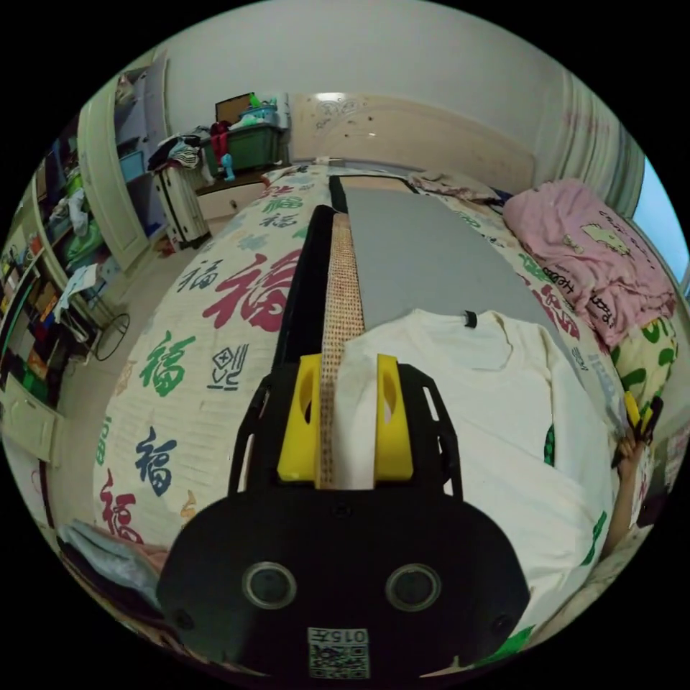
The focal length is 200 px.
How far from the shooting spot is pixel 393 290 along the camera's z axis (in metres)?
0.39

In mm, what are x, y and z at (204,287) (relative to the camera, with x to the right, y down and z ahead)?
(-347, -158, 406)

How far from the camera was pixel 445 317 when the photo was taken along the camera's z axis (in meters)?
0.34

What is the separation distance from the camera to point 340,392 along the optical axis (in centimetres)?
25.5

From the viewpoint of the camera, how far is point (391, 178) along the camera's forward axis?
3.530 feet

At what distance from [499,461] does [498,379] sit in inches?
5.26

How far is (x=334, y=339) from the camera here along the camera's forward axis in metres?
0.32

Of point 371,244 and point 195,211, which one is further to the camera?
point 195,211

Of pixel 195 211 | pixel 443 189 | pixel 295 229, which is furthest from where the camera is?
pixel 195 211

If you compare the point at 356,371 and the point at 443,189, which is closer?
the point at 356,371

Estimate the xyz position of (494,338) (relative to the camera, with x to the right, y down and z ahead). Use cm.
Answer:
(28.2, -2.6, 32.6)

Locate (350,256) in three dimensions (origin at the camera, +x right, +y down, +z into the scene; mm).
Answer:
(9, -233, 456)

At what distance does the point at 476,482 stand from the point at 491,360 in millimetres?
203

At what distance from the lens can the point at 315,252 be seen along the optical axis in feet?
1.42

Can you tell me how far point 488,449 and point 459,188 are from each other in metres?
1.50

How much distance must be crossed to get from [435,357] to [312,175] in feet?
4.87

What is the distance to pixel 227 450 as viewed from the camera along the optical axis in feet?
0.71

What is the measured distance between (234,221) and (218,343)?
0.64 m

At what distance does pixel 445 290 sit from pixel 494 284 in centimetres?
19.3

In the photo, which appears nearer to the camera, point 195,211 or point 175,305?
point 175,305

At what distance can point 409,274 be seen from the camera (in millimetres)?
424

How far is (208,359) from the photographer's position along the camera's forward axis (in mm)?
295

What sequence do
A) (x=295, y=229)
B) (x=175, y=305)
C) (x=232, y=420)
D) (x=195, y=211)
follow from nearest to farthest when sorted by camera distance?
(x=232, y=420)
(x=175, y=305)
(x=295, y=229)
(x=195, y=211)
